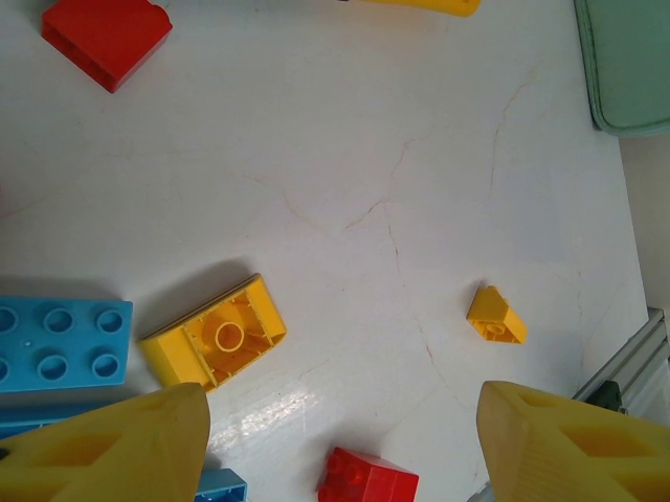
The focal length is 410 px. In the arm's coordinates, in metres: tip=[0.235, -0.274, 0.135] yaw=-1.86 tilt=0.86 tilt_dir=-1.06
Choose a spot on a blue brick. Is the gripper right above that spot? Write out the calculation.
Blue brick: pixel (59, 344)
Spot straight below the gripper: (194, 360)
Offset right in the picture ≈ -0.048 m
Offset up in the picture ≈ 0.010 m
Picture right, in the arm's axes = (cos(yaw), sin(yaw)) = (cos(-1.86), sin(-1.86)) = (-0.285, -0.958)
Picture up, in the arm's axes = (-sin(yaw), cos(yaw)) = (0.958, -0.285)
Move = offset right × picture right + offset up × picture up = -0.048 × (-0.285, -0.958) + 0.010 × (0.958, -0.285) = (0.023, 0.043) m
Target = tip + move = (0.235, -0.274) + (0.023, 0.043) = (0.258, -0.231) m
Length of the move = √(0.023² + 0.043²) = 0.049 m
Lined up (within 0.02 m)? 0.049 ≥ 0.02, so no
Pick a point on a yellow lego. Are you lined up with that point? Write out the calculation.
Yellow lego: pixel (207, 345)
Spot straight below the gripper: (194, 360)
Offset right in the picture ≈ 0.007 m
Offset up in the picture ≈ 0.005 m
Picture right, in the arm's axes = (cos(yaw), sin(yaw)) = (cos(-1.86), sin(-1.86)) = (-0.285, -0.958)
Picture up, in the arm's axes = (-sin(yaw), cos(yaw)) = (0.958, -0.285)
Move = offset right × picture right + offset up × picture up = 0.007 × (-0.285, -0.958) + 0.005 × (0.958, -0.285) = (0.003, -0.008) m
Target = tip + move = (0.235, -0.274) + (0.003, -0.008) = (0.238, -0.282) m
Length of the move = √(0.003² + (-0.008)²) = 0.009 m
Lined up (within 0.02 m)? 0.009 < 0.02, so yes
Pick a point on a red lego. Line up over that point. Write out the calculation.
Red lego: pixel (108, 37)
Spot straight below the gripper: (194, 360)
Offset right in the picture ≈ -0.039 m
Offset up in the picture ≈ 0.130 m
Picture right, in the arm's axes = (cos(yaw), sin(yaw)) = (cos(-1.86), sin(-1.86)) = (-0.285, -0.958)
Picture up, in the arm's axes = (-sin(yaw), cos(yaw)) = (0.958, -0.285)
Move = offset right × picture right + offset up × picture up = -0.039 × (-0.285, -0.958) + 0.130 × (0.958, -0.285) = (0.136, 0.000) m
Target = tip + move = (0.235, -0.274) + (0.136, 0.000) = (0.371, -0.274) m
Length of the move = √(0.136² + 0.000²) = 0.136 m
Lined up before the move (within 0.02 m)? 0.136 ≥ 0.02, so no
